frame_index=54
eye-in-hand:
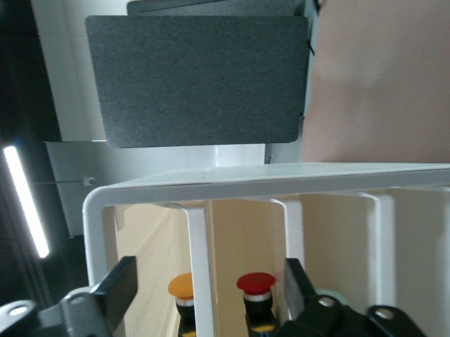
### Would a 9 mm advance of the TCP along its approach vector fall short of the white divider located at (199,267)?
yep

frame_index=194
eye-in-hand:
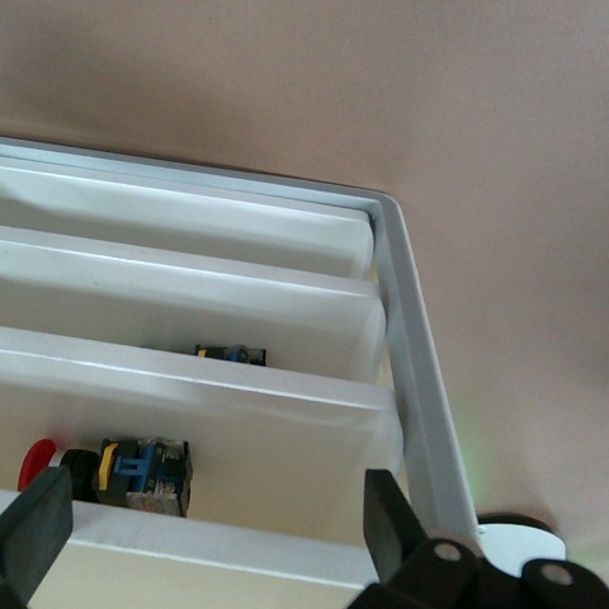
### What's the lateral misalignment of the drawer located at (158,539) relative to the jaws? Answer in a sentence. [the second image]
The sideways correction needed to align the end effector with the drawer located at (158,539) is 18 mm to the left.

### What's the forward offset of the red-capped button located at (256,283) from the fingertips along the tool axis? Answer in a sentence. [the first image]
Along where the gripper points, the separation between its tips and the red-capped button located at (256,283) is 99 mm.

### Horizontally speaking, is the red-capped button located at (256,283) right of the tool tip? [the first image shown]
yep

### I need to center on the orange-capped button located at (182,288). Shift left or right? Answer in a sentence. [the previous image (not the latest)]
Aligning the TCP with the orange-capped button located at (182,288) requires a shift to the left.

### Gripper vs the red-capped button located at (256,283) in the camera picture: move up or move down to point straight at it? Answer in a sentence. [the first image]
For the fingers to point right at the red-capped button located at (256,283), the wrist-cam view says move down.

